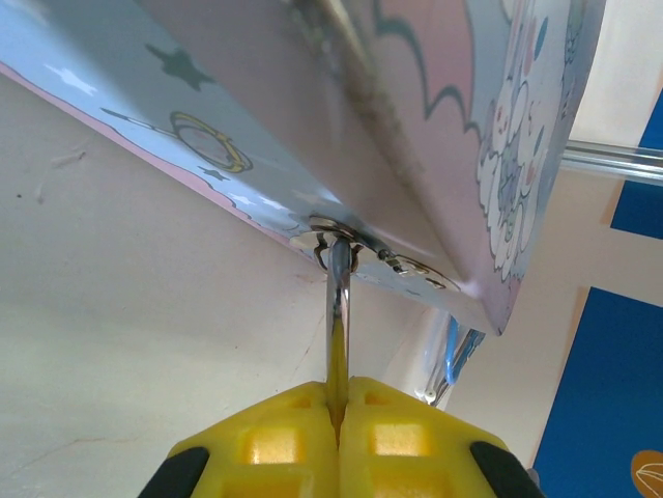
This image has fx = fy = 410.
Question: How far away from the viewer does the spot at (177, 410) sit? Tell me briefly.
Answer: 13.1 cm.

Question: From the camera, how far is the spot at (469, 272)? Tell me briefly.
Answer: About 10.0 cm from the camera.

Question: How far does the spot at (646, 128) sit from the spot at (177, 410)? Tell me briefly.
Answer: Roughly 78.8 cm in a straight line.

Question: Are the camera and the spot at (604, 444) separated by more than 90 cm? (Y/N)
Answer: N.

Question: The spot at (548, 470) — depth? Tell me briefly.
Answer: 55.5 cm from the camera.

